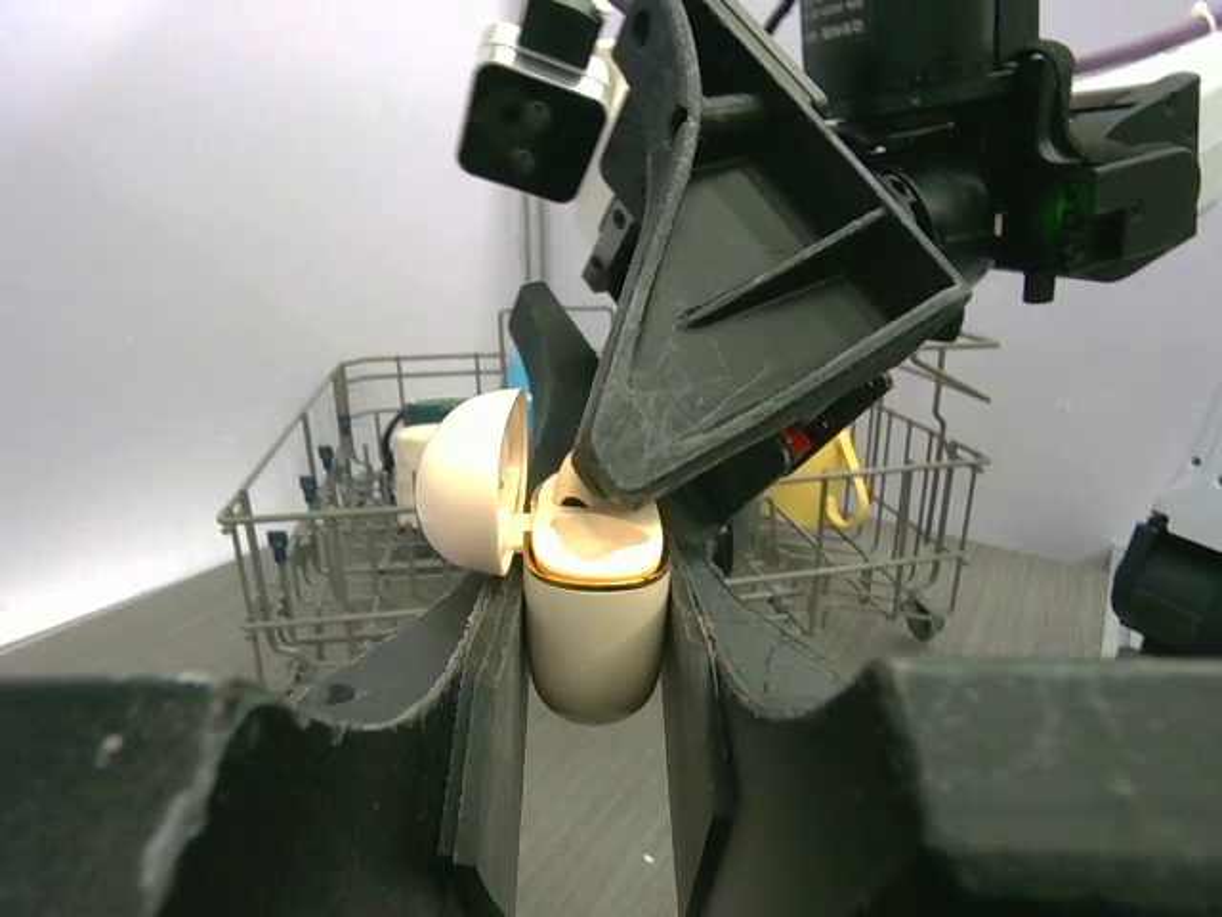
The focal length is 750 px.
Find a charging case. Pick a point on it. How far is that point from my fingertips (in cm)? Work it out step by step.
Where the fingertips would meet: at (596, 555), depth ≈ 14.9 cm
Charging case: at (596, 562), depth ≈ 10.7 cm
Forward = object depth - fingertip depth = 10.7 - 14.9 = -4.2 cm
Right of the fingertips ≈ 0.1 cm
Down from the fingertips ≈ -0.4 cm
Straight-line distance = √(forward² + right² + down²) = √((-4.2)² + 0.1² + (-0.4)²) = 4.2 cm
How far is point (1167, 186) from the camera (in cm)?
23.1
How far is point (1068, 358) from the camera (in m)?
0.704
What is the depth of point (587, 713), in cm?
11.4
